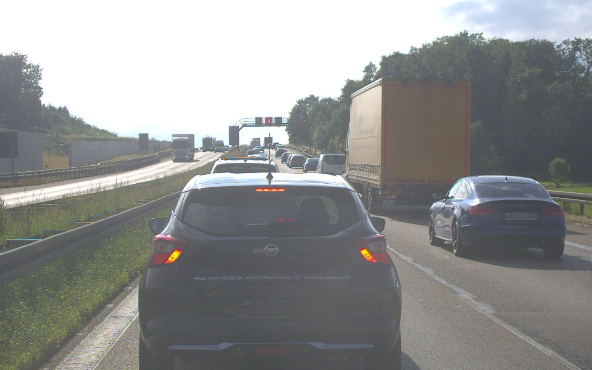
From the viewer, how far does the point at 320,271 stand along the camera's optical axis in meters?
7.38

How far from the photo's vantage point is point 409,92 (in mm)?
33560

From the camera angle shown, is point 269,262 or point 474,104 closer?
point 269,262

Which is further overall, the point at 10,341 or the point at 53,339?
the point at 53,339

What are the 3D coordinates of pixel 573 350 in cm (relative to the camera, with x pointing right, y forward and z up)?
(230, 985, -137)

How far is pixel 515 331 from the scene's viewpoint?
10998 millimetres

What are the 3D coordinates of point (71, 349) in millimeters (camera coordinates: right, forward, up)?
(-1858, 9838, -1350)

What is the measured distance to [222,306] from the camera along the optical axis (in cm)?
748

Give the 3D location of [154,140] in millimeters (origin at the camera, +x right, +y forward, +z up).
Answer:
(-904, 7602, 282)

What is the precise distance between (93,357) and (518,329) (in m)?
4.09

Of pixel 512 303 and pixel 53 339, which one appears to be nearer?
pixel 53 339

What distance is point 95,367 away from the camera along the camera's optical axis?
8988mm

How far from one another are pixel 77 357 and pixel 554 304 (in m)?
6.10

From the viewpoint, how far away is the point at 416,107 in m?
33.6

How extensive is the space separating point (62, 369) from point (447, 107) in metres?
25.7

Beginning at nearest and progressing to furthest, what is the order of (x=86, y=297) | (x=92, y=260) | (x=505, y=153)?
(x=86, y=297) → (x=92, y=260) → (x=505, y=153)

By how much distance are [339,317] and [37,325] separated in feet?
10.5

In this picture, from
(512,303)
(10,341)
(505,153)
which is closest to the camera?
(10,341)

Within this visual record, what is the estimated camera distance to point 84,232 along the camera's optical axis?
14.9m

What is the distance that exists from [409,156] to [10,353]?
25431 mm

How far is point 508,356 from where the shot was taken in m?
9.50

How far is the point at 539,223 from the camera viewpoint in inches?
759

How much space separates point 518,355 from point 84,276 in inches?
226
